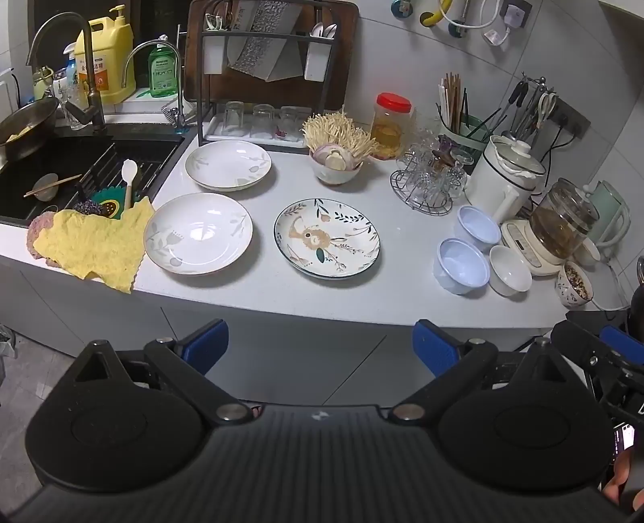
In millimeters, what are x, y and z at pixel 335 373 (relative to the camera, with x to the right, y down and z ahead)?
(30, 263, 629)

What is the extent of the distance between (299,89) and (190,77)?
0.289 m

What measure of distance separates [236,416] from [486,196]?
78.9cm

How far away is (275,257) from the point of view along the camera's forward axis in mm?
501

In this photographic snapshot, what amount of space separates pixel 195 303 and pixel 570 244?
809 mm

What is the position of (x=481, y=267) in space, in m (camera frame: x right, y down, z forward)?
(0.313, 0.028, 0.535)

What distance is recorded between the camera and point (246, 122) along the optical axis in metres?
0.718

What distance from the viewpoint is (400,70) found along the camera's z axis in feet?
2.244

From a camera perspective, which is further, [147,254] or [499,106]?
[499,106]

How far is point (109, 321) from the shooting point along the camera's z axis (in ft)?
1.611

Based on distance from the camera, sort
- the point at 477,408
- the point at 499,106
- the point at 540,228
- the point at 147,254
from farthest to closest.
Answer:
the point at 499,106, the point at 540,228, the point at 147,254, the point at 477,408

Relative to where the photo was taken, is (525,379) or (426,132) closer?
(525,379)

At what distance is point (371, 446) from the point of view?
0.050 meters

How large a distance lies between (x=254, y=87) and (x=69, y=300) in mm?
648

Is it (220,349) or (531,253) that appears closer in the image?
(220,349)

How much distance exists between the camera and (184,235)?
48.6 cm

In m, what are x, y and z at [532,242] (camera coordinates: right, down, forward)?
(0.526, -0.026, 0.623)

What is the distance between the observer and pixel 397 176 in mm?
730

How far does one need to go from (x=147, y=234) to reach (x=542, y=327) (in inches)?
31.08

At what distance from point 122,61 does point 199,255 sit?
0.733 meters

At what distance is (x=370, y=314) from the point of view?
1.530ft

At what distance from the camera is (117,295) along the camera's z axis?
41.7 centimetres

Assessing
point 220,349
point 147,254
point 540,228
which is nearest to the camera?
point 220,349
